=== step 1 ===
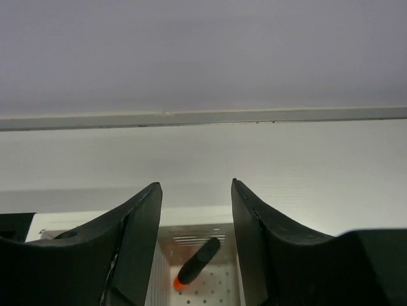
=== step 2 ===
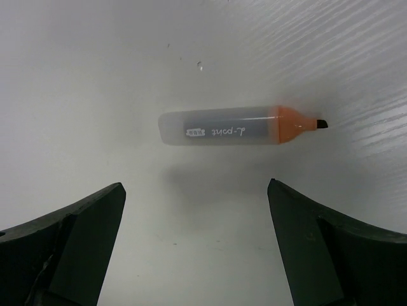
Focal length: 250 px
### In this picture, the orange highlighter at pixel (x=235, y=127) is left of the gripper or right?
Right.

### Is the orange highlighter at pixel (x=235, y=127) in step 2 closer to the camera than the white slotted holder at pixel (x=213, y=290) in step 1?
Yes.

